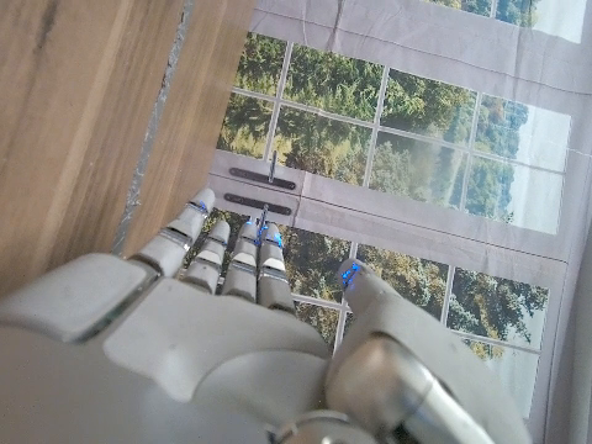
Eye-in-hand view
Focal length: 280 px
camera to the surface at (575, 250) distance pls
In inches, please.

About 23 inches

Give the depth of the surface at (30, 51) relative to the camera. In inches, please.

About 4 inches

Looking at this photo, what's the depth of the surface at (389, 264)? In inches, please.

About 21 inches

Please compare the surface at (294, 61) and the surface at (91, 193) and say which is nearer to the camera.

The surface at (91, 193)

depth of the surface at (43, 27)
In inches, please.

About 4 inches

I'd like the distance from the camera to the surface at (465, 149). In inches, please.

About 23 inches

